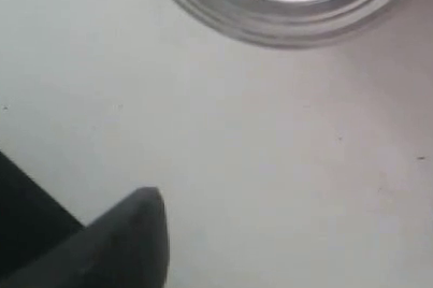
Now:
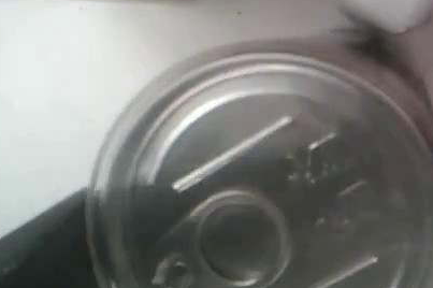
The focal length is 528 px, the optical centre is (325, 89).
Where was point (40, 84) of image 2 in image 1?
out of view
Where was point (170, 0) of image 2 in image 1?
out of view
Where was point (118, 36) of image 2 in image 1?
out of view
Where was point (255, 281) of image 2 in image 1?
out of view
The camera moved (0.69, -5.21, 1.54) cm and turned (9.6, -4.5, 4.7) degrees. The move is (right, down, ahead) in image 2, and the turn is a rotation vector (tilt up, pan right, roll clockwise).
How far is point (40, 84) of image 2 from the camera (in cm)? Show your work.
Match in image 1: out of view, so can't triangulate
Depth ≈ 23.8 cm
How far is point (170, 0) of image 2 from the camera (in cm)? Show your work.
Match in image 1: out of view, so can't triangulate
Depth ≈ 22.5 cm
